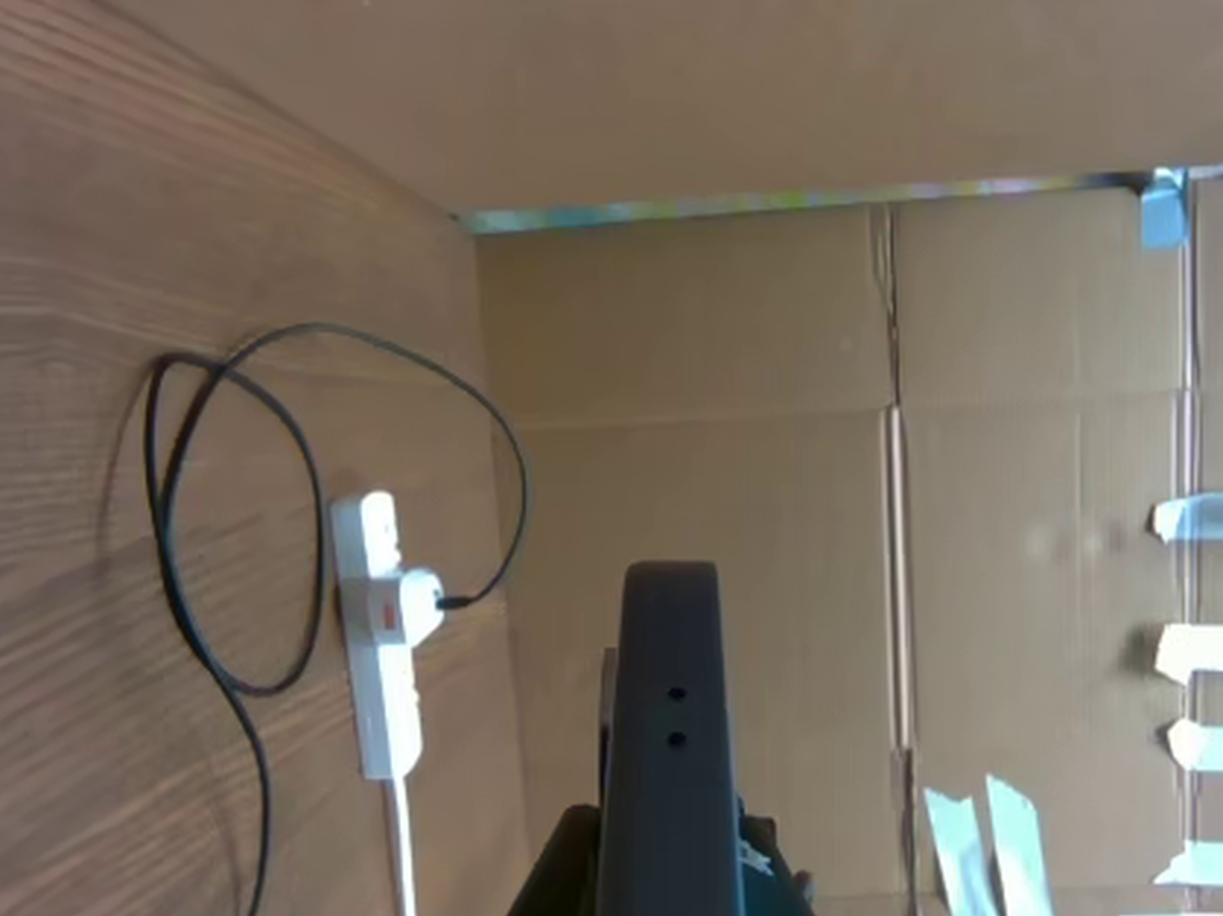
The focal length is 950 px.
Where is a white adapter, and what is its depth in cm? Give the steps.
Position in the image: (389, 596)
Opposite edges: (378, 493), (409, 771)
Size in the image = sqrt((409 - 378)**2 + (771 - 493)**2) = 280 px
Actual size ~ 20.6 cm
Depth = focal length * actual size / size in the image = 950 * 20.6 / 280 = 69.9 cm
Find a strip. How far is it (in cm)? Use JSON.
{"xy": [1198, 649], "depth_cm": 100.4}
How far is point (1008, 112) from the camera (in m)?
0.718
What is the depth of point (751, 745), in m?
1.051
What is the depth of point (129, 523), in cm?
44.6
